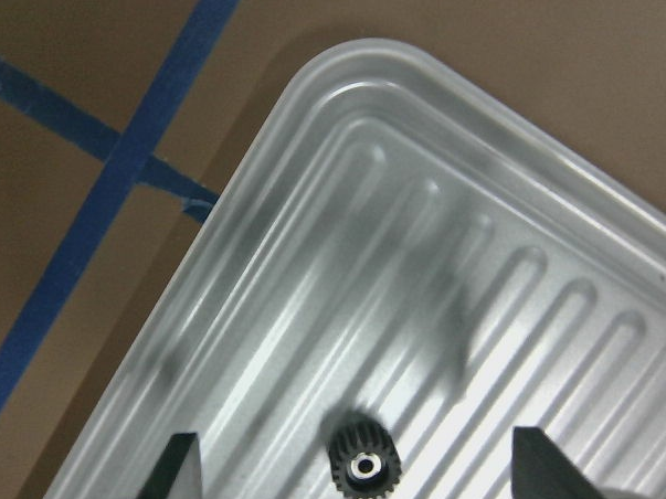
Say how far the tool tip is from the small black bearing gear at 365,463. 0.6 centimetres
